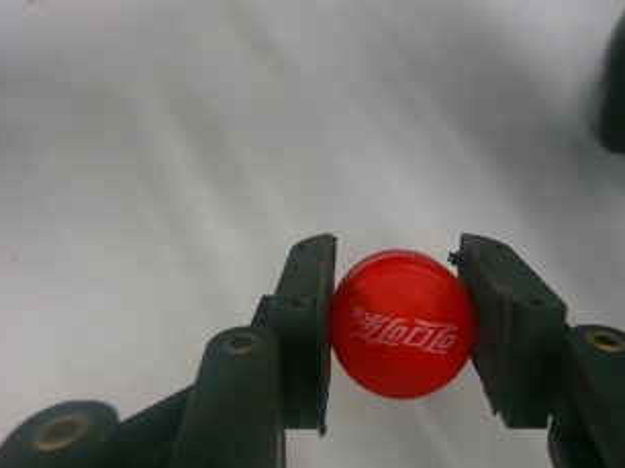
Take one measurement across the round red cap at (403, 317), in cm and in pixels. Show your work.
Actual span ≈ 3.0 cm
Edges: (403, 250), (403, 399)
Span in the image = 399 - 250 = 149 px
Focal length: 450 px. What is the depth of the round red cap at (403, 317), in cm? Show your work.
Distance = focal length · actual span / span in the image = 450 · 3.0 / 149 = 9.1 cm
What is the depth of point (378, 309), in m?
0.09
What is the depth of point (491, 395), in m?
0.08
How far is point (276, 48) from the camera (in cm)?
18.6
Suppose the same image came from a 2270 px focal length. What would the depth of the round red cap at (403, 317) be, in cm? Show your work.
Distance = focal length · actual span / span in the image = 2270 · 3.0 / 149 = 45.7 cm
